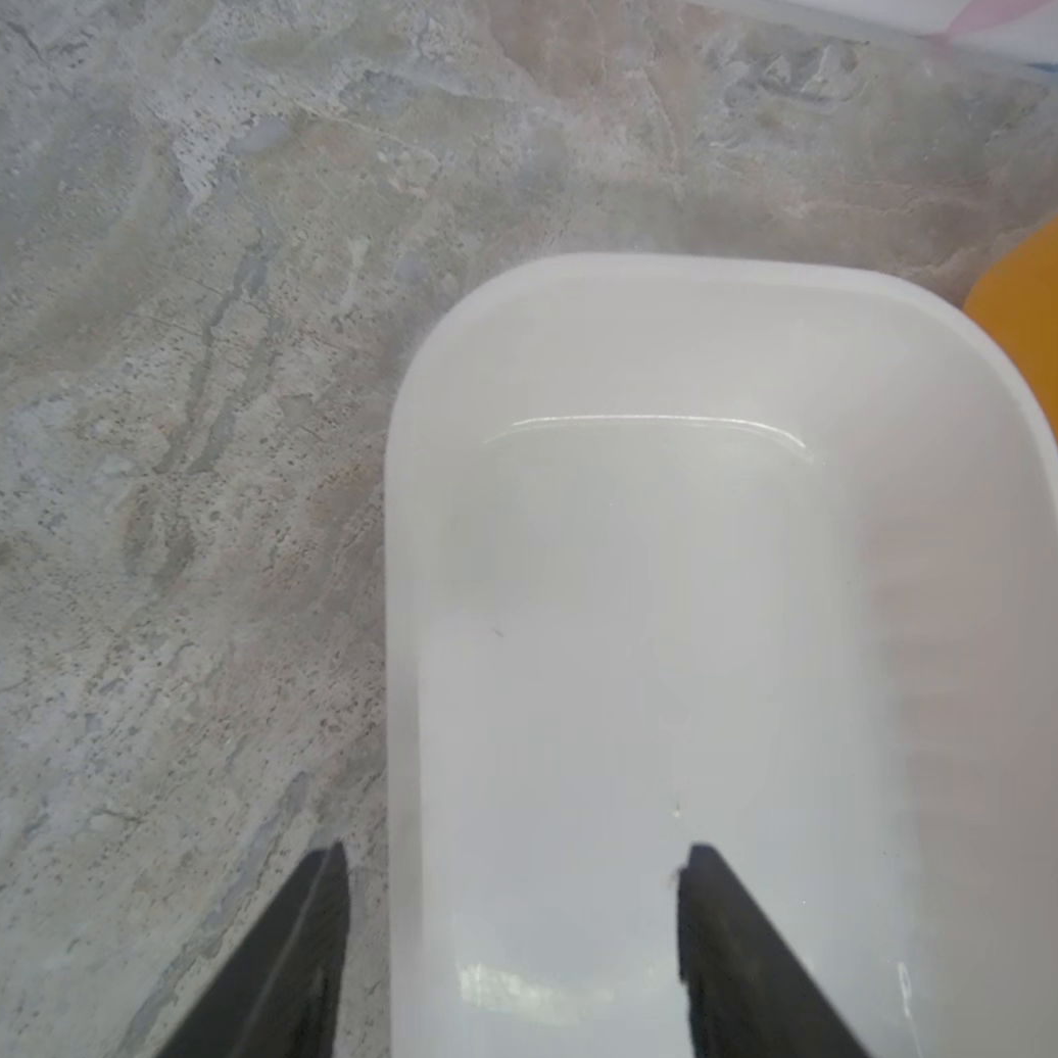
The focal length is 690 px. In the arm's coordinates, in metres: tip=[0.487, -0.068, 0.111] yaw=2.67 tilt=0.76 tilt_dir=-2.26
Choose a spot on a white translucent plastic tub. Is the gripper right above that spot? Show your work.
White translucent plastic tub: at (742, 620)
Going straight down, the gripper lands at: (434, 796)
Gap right in the picture ≈ 0.092 m
Gap up in the picture ≈ 0.045 m
Picture right, in the arm's axes = (cos(yaw), sin(yaw)) = (cos(2.67), sin(2.67)) = (-0.891, 0.454)
Picture up, in the arm's axes = (-sin(yaw), cos(yaw)) = (-0.454, -0.891)
Move = gap right × picture right + gap up × picture up = 0.092 × (-0.891, 0.454) + 0.045 × (-0.454, -0.891) = (-0.102, 0.002) m
Goal = tip + move = (0.487, -0.068) + (-0.102, 0.002) = (0.385, -0.066) m
Distance to move = √((-0.102)² + 0.002²) = 0.102 m
Lined up (within 0.02 m)? 0.102 ≥ 0.02, so no
